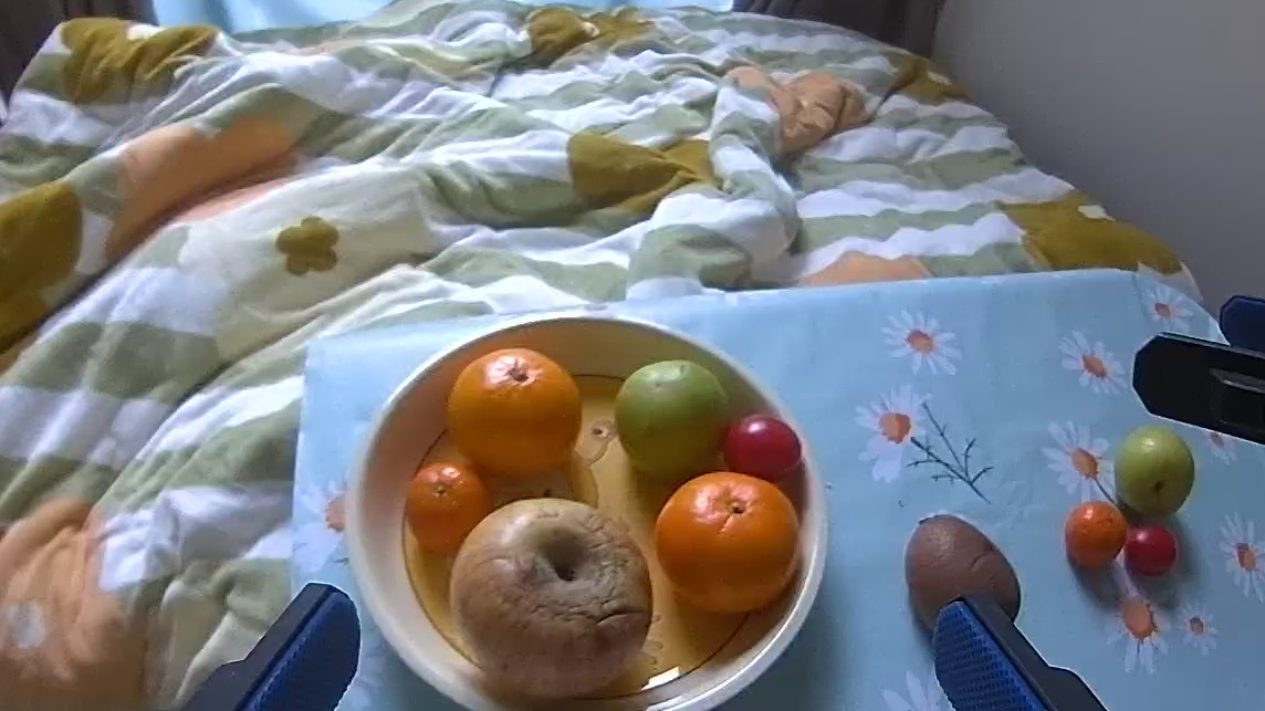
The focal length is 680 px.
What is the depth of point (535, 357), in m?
0.290
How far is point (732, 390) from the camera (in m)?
0.318
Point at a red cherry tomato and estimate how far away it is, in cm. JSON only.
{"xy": [1149, 550], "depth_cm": 29.1}
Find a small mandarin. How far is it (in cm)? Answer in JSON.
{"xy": [1095, 533], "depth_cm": 29.0}
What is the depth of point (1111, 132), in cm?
90.1
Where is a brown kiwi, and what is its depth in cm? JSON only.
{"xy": [960, 566], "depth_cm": 26.5}
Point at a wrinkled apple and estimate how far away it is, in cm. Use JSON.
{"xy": [550, 599], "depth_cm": 20.5}
